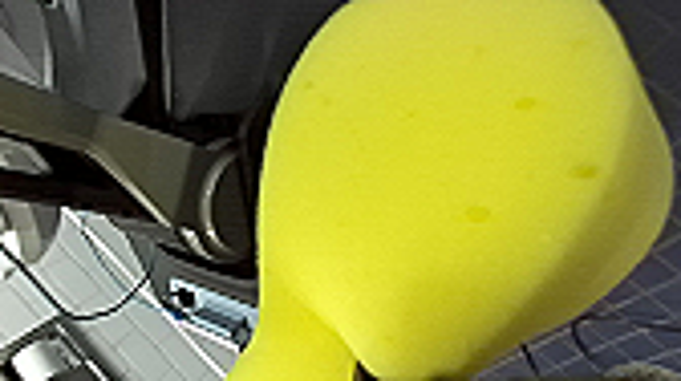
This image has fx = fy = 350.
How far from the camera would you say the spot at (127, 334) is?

1018 millimeters

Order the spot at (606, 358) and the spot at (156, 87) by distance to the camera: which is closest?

The spot at (156, 87)

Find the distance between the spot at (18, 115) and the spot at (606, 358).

905 millimeters

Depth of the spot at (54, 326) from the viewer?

922 millimeters

